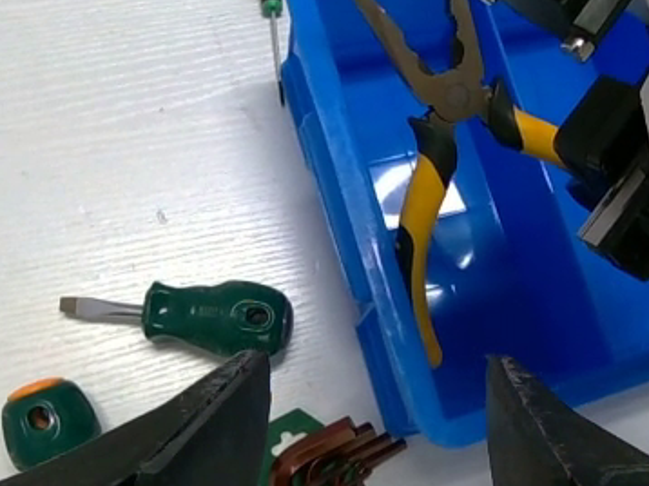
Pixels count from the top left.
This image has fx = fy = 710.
- In standard image coordinates, is the x value of the pliers @ [455, 95] greater than half the image width?
- Yes.
- Panning which way, right or left, would be sensible if you want the pliers @ [455, 95] centred in the shot?
- Right.
